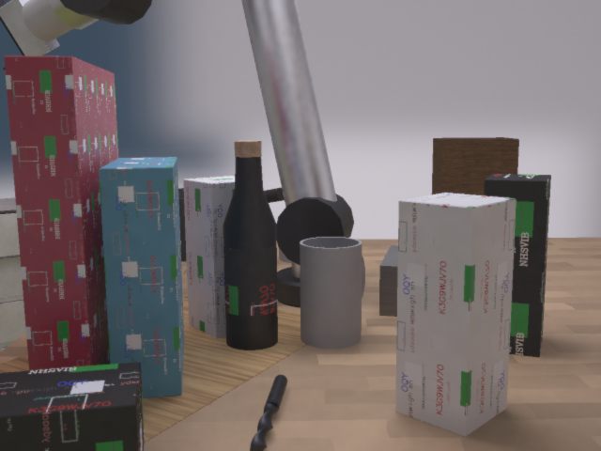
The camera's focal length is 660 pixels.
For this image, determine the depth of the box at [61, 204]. 558 mm.
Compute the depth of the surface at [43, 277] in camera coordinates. 567 mm.
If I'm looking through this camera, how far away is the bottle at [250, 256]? 715 mm.
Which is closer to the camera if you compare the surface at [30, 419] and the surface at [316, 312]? The surface at [30, 419].
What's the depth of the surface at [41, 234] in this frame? 560 mm.
